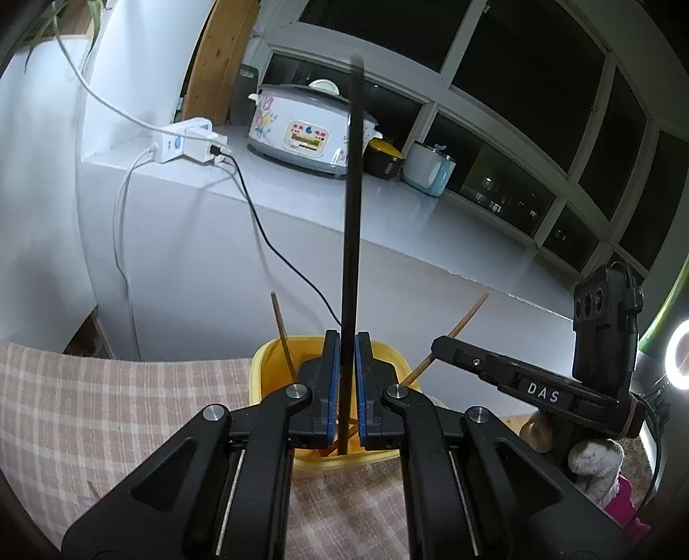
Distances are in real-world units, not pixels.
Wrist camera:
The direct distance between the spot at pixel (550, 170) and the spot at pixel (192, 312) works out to one hundred fifty centimetres.
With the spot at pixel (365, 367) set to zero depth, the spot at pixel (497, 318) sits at thirty-one centimetres.
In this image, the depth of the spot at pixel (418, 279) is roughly thirty-five centimetres.
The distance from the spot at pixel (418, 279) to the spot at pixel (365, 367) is twenty-eight centimetres.
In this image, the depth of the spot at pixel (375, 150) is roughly sixty-seven centimetres.
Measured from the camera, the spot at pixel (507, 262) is fifty-six centimetres away.
